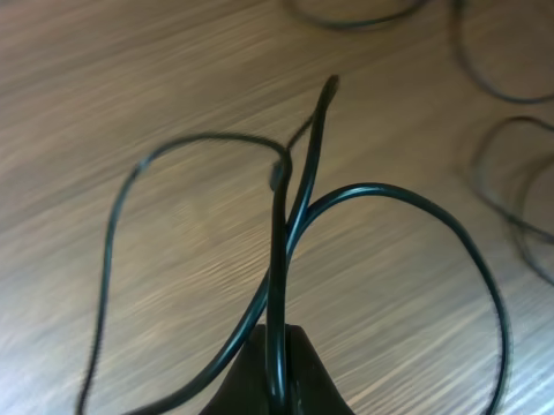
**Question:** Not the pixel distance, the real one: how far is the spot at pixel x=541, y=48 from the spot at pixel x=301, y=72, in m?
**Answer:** roughly 0.270 m

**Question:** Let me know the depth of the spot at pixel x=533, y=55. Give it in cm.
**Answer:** Approximately 40.4 cm.

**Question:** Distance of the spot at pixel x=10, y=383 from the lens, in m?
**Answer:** Around 0.294 m.

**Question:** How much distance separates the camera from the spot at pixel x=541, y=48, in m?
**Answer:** Maybe 0.407 m.

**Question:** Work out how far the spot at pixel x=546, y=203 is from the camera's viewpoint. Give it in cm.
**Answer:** Estimated at 35.5 cm.

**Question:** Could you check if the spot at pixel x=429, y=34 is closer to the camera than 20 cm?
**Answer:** No

